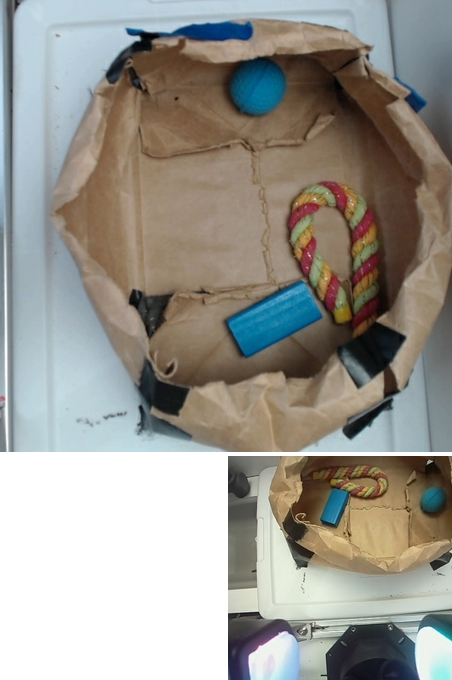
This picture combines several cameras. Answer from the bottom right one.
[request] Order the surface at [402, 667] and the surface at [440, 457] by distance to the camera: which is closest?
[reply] The surface at [402, 667]
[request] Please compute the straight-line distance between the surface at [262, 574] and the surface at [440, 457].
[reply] 34.1 cm
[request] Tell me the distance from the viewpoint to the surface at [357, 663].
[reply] 19.1 cm
